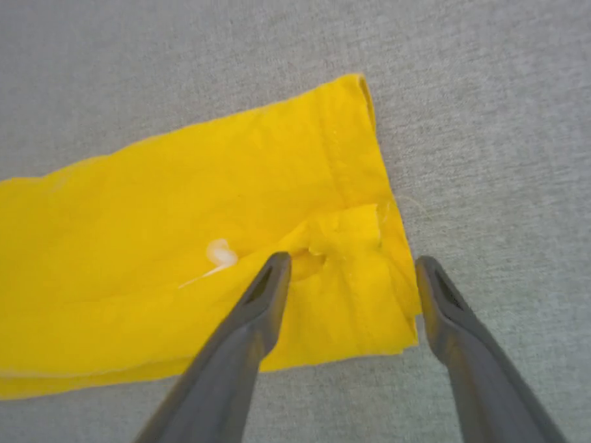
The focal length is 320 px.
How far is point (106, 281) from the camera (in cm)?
13.1
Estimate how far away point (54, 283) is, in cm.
13.6
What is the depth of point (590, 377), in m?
0.100
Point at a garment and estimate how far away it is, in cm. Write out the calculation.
Position in the image: (75, 303)
Opposite edges: (141, 142), (173, 374)
Apparent span = sqrt((173 - 141)^2 + (374 - 142)^2) = 234 px
True span: about 9.6 cm
Distance from the camera = focal length * true span / apparent span = 320 * 9.6 / 234 = 13.1 cm
